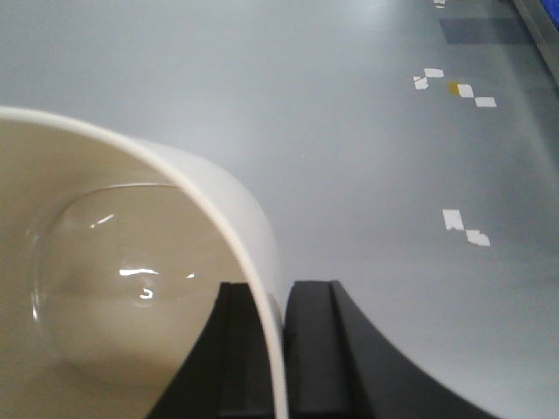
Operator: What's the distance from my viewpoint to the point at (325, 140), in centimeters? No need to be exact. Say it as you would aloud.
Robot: one hundred thirty-eight centimetres
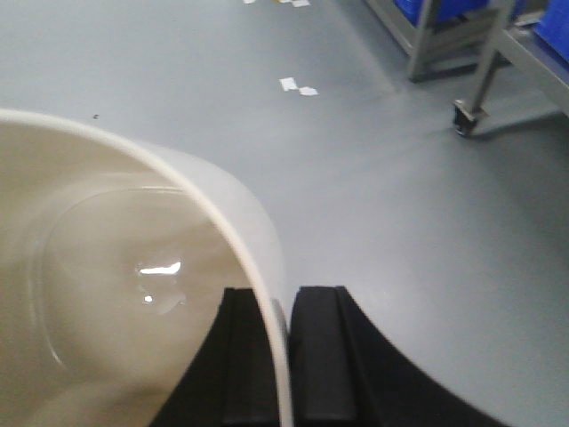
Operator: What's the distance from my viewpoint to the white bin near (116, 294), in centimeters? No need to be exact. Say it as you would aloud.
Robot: twenty centimetres
